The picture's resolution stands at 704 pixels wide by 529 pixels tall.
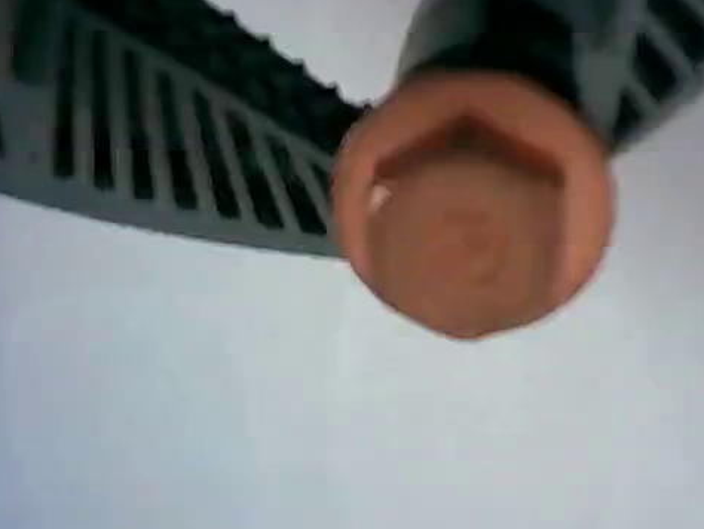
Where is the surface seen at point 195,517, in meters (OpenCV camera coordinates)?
(-0.053, 0.085, 0.223)

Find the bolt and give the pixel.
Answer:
(471, 207)

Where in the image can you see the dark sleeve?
[499, 18]

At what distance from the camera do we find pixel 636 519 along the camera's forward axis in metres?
0.258

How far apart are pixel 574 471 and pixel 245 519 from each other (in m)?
0.127

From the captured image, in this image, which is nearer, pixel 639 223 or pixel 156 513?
pixel 156 513

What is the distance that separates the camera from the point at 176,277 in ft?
0.825

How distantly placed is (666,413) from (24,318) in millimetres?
251

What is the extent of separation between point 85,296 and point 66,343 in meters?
0.018

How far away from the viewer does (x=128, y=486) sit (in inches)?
8.74

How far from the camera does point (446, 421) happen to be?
0.254 meters

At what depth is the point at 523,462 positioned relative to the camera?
255 millimetres

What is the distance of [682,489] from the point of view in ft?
0.873

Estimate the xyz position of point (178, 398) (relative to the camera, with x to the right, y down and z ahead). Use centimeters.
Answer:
(-6.1, 4.8, 23.6)

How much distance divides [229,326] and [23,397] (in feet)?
0.239

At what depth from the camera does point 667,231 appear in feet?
0.998

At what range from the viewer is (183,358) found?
0.792ft
